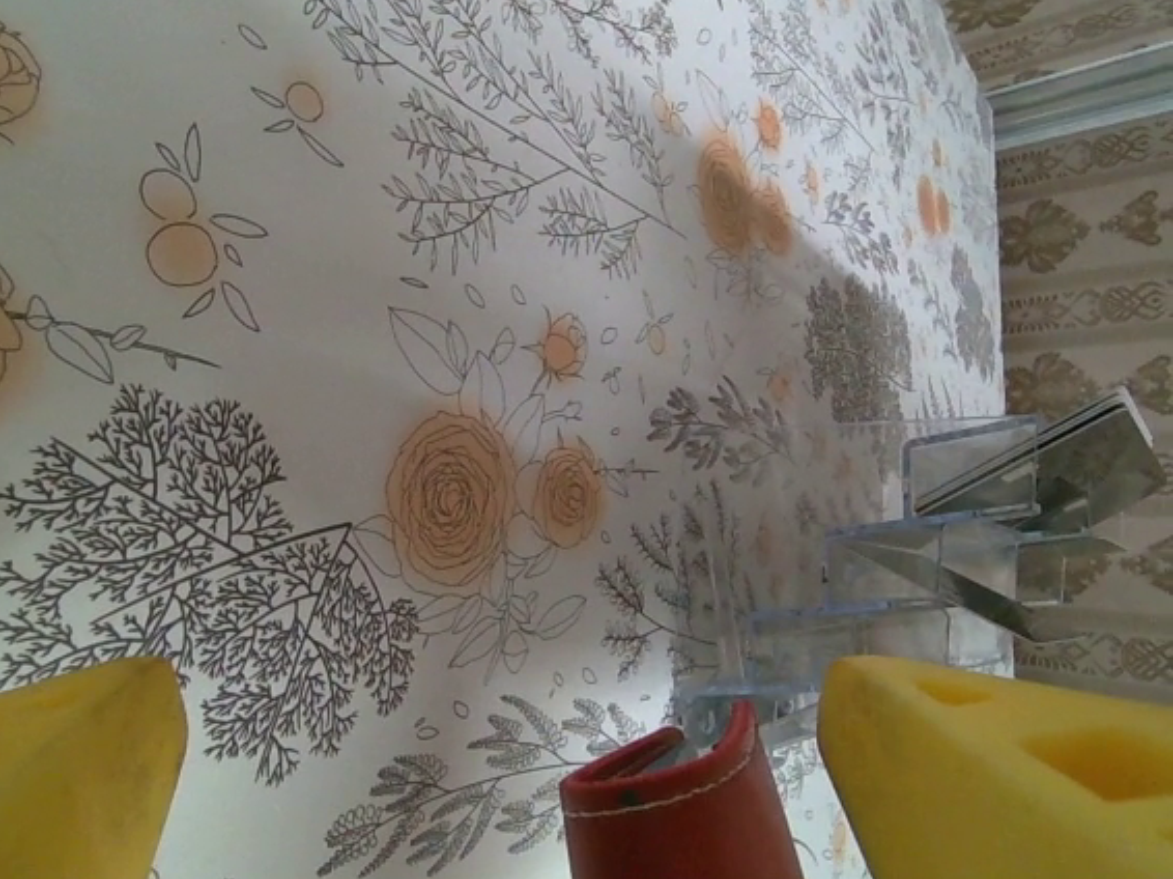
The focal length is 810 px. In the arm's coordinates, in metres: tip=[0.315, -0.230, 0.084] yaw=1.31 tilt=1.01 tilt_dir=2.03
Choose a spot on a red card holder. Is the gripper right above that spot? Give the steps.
Red card holder: pixel (691, 826)
Spot straight below the gripper: (219, 633)
Offset right in the image ≈ 0.023 m
Offset up in the image ≈ -0.021 m
Image right, in the arm's axes = (cos(yaw), sin(yaw)) = (cos(1.31), sin(1.31)) = (0.258, 0.966)
Image up, in the arm's axes = (-sin(yaw), cos(yaw)) = (-0.966, 0.258)
Move = offset right * image right + offset up * image up = 0.023 * (0.258, 0.966) + (-0.021) * (-0.966, 0.258) = (0.026, 0.017) m
Goal = tip + move = (0.315, -0.230) + (0.026, 0.017) = (0.341, -0.213) m
Length of the move = sqrt(0.026^2 + 0.017^2) = 0.031 m
Lined up (within 0.02 m)? 0.031 >= 0.02, so no
